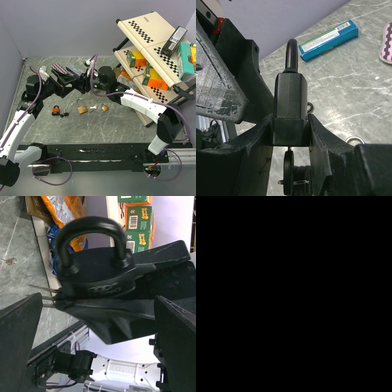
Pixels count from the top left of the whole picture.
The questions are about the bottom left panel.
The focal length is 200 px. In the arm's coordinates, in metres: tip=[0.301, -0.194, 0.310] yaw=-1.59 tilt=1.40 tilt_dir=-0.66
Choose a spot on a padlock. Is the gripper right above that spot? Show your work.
Padlock: pixel (96, 270)
Spot straight below the gripper: (97, 297)
Offset right in the image ≈ -0.022 m
Offset up in the image ≈ 0.020 m
Image right, in the arm's axes = (cos(yaw), sin(yaw)) = (cos(-1.59), sin(-1.59)) = (-0.019, -1.000)
Image up, in the arm's axes = (-sin(yaw), cos(yaw)) = (1.000, -0.019)
Move = offset right · image right + offset up · image up = -0.022 · (-0.019, -1.000) + 0.020 · (1.000, -0.019) = (0.020, 0.022) m
Goal = tip + move = (0.301, -0.194) + (0.020, 0.022) = (0.321, -0.172) m
Distance to move = √(0.020² + 0.022²) = 0.030 m
Lined up (within 0.02 m)? 0.030 ≥ 0.02, so no
